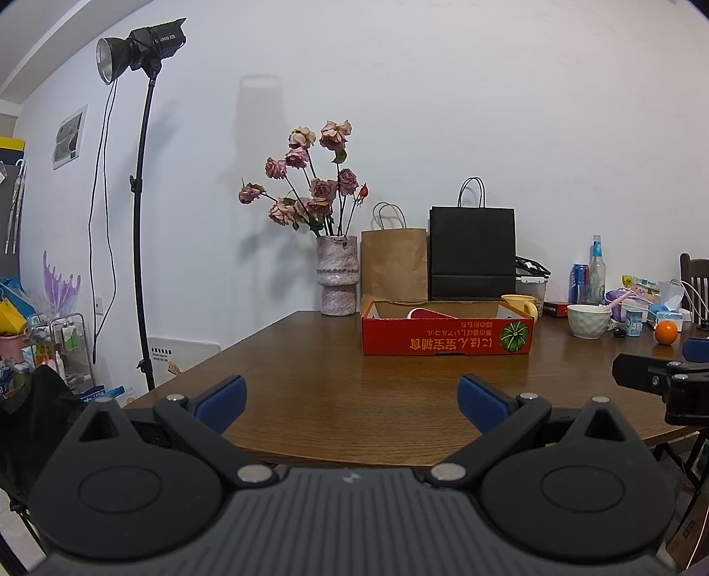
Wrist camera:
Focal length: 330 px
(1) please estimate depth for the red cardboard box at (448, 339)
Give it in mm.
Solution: About 575 millimetres.
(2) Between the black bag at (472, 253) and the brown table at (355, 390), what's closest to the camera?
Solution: The brown table.
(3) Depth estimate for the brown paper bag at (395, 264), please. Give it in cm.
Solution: About 98.5 centimetres.
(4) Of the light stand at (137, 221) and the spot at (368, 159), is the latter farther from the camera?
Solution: Yes.
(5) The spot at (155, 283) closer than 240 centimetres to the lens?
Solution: Yes.
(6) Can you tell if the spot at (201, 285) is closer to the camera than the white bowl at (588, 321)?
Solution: No.
